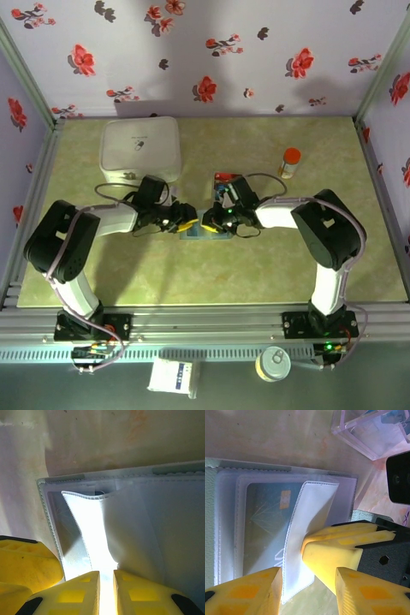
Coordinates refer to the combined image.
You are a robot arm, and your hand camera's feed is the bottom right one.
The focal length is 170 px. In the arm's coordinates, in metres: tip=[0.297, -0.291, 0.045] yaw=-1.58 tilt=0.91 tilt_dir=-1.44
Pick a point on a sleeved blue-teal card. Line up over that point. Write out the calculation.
Sleeved blue-teal card: at (265, 525)
Where the gripper would land: (278, 548)
Offset right in the picture: about -0.007 m
Offset up in the picture: about 0.020 m
Picture right, in the arm's axes = (cos(yaw), sin(yaw)) = (cos(-1.58), sin(-1.58)) = (-0.009, -1.000)
Picture up, in the arm's axes = (-sin(yaw), cos(yaw)) = (1.000, -0.009)
Move = offset right * picture right + offset up * picture up = -0.007 * (-0.009, -1.000) + 0.020 * (1.000, -0.009) = (0.020, 0.007) m
New position = tip + move = (0.297, -0.291) + (0.020, 0.007) = (0.317, -0.284) m
Length of the move = sqrt(0.020^2 + 0.007^2) = 0.021 m
Lined up already (within 0.02 m)? 0.021 >= 0.02, so no
